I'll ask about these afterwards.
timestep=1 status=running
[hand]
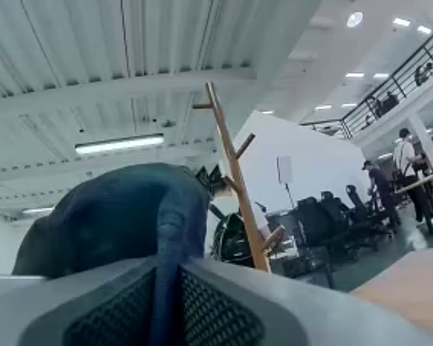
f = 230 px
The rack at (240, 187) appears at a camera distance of 0.71 m.
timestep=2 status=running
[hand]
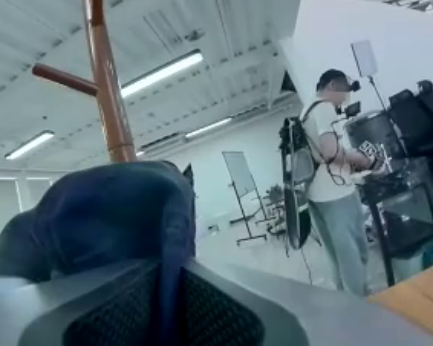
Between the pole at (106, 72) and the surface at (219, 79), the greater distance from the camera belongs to the surface at (219, 79).
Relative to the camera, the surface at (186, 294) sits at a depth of 0.10 m.
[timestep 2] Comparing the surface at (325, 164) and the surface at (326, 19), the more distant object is the surface at (326, 19).
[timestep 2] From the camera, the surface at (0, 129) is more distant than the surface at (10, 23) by 1.36 m.
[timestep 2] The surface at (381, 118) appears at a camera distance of 2.69 m.
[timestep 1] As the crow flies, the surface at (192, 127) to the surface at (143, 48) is 1.89 m.
